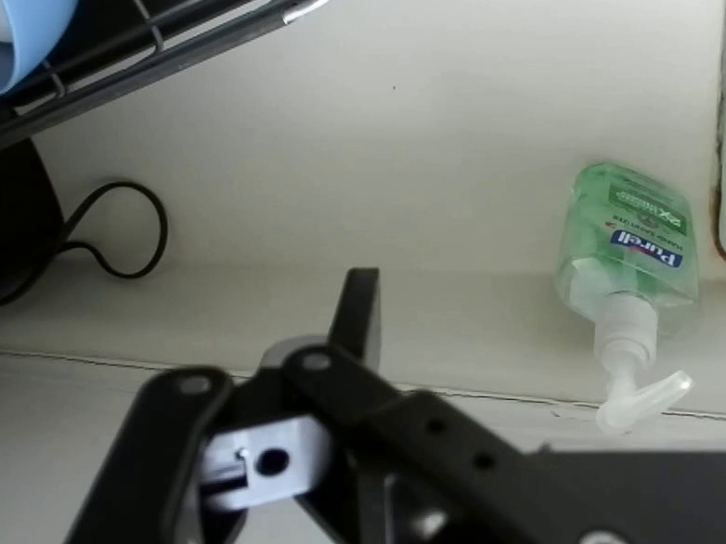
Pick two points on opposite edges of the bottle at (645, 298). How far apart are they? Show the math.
Actual size ≈ 6.1 cm
Endpoints: (563, 298), (695, 298)
Size in the image = 695 − 563 = 132 px
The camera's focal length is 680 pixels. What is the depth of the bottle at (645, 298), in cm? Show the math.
Depth = focal length × actual size ÷ size in the image = 680 × 6.1 ÷ 132 = 31.4 cm
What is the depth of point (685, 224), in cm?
36.2
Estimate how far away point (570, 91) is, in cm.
38.2
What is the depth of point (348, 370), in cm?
11.3
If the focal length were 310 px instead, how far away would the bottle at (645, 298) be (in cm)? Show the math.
Depth = focal length × actual size ÷ size in the image = 310 × 6.1 ÷ 132 = 14.3 cm
